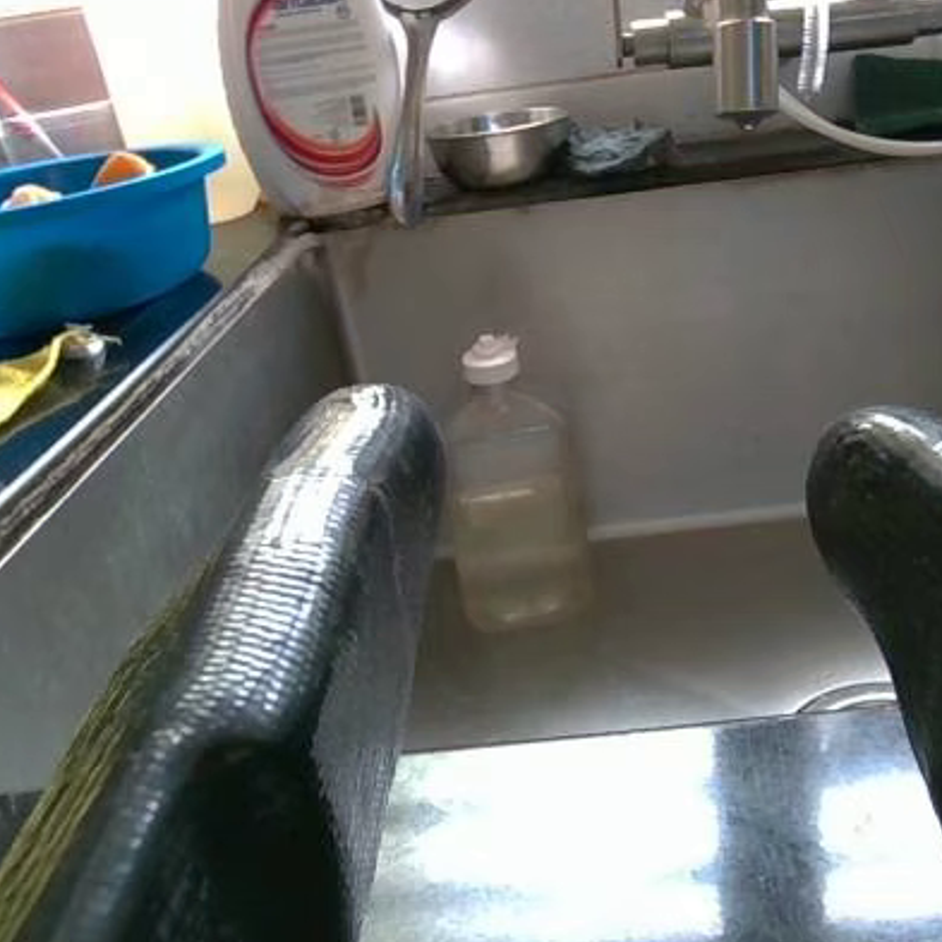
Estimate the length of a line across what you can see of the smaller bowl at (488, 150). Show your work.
True size ~ 7.4 cm
Edge pixels: (437, 161), (566, 135)
Size in the image = sqrt((566 - 437)**2 + (161 - 135)**2) = 132 px
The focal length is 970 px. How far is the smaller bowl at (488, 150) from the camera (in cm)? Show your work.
Depth = focal length * true size / size in the image = 970 * 7.4 / 132 = 54.4 cm
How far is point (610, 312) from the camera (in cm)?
56.1
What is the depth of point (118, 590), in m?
0.291
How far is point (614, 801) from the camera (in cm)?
12.5
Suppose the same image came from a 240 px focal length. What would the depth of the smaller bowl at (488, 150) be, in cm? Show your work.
Depth = focal length * true size / size in the image = 240 * 7.4 / 132 = 13.5 cm
